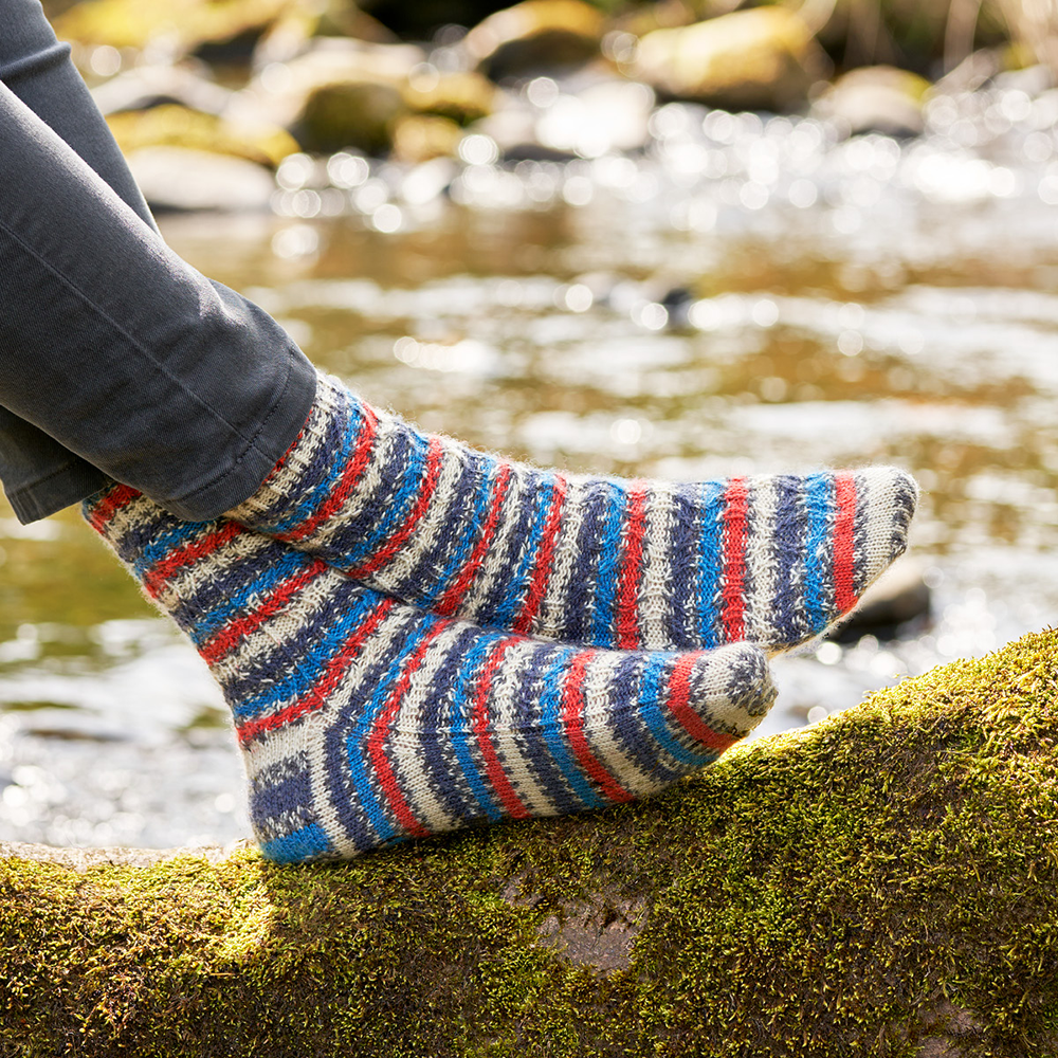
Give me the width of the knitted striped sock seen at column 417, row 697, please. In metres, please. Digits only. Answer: 0.09
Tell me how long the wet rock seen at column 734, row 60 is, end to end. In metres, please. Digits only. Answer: 0.47
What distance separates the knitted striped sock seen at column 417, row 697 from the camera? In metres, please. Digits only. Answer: 0.75
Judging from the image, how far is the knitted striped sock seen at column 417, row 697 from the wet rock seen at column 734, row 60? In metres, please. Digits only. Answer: 4.02
